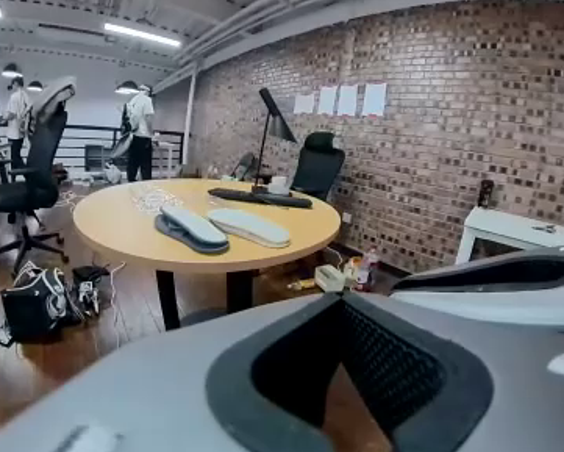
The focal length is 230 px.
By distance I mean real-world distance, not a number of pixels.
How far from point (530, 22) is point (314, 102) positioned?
6.872ft

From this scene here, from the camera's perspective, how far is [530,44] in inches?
27.98

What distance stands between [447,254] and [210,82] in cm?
484.8

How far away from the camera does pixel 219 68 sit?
383.9cm

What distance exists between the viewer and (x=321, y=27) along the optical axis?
202.6 centimetres

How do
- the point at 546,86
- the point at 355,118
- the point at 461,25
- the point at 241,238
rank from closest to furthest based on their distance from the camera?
the point at 241,238, the point at 546,86, the point at 461,25, the point at 355,118

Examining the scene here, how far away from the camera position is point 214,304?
1536 millimetres

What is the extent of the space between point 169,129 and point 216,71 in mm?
2035

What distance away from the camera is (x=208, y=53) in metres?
4.12

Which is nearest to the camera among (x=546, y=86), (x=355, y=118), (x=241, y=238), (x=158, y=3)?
(x=241, y=238)

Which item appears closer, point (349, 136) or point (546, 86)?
point (546, 86)

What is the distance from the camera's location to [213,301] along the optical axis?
156.5cm

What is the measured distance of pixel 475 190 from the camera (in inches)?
50.66

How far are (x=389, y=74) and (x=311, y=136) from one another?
89.1 cm

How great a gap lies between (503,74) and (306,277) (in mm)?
2127

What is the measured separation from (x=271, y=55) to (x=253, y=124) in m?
0.99

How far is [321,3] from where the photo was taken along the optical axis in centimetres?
192.6

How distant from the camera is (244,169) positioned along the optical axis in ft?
10.70

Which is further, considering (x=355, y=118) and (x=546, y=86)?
(x=355, y=118)

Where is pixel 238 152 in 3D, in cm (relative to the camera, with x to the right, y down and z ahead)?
(-70.0, -110.7, 355.9)

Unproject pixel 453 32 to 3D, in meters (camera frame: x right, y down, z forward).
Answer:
(1.249, -1.451, 1.086)

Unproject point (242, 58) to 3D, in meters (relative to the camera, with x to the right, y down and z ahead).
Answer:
(-0.744, -2.614, 3.240)

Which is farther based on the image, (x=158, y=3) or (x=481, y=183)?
(x=158, y=3)
